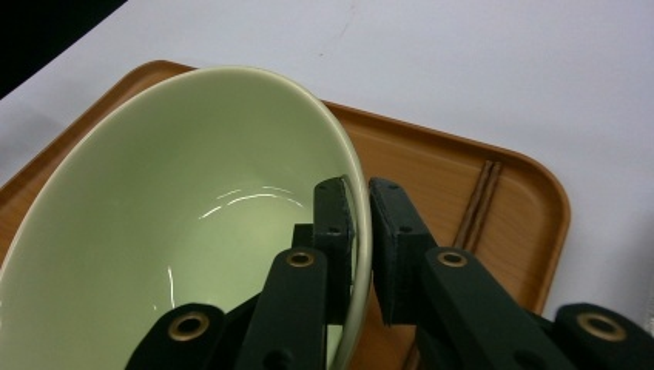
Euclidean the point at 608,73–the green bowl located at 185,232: 26.7cm
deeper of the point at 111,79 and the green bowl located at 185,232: The point at 111,79
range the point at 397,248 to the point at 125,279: 14.9cm
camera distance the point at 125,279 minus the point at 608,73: -4.1cm
